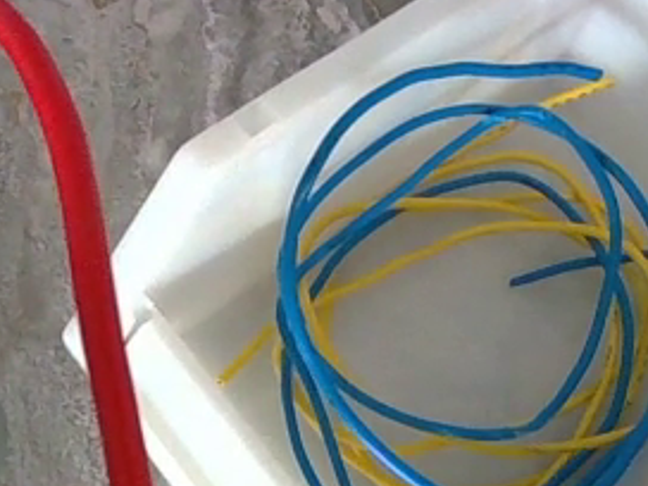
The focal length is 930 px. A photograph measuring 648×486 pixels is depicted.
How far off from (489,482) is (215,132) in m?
0.119

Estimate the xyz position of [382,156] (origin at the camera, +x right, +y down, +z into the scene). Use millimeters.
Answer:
(14, -21, 241)

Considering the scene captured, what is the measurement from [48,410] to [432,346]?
0.355 ft

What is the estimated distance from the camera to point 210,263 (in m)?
0.225

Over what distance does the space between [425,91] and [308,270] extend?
0.059m

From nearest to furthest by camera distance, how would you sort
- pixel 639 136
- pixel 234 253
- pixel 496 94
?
pixel 234 253
pixel 496 94
pixel 639 136

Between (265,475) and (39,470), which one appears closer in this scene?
(265,475)

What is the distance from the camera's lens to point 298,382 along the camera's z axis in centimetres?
23.7

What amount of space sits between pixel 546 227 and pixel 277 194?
86 mm

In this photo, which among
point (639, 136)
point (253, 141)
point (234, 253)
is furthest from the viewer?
point (639, 136)

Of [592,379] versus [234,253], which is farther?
[592,379]

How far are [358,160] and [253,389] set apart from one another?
0.066m

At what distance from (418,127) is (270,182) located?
0.046m

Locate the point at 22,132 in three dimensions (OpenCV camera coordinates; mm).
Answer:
(-92, -34, 283)

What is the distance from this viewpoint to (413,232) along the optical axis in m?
0.272

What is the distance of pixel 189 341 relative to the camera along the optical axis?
0.807ft

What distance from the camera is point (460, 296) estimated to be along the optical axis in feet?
0.886

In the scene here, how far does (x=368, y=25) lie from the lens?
312 millimetres

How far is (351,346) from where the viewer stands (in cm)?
26.0

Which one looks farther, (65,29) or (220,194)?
(65,29)

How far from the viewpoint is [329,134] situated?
19.3 cm

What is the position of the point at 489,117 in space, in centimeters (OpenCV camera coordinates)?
(4.1, -3.1, 24.4)

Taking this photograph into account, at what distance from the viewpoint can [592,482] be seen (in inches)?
8.85
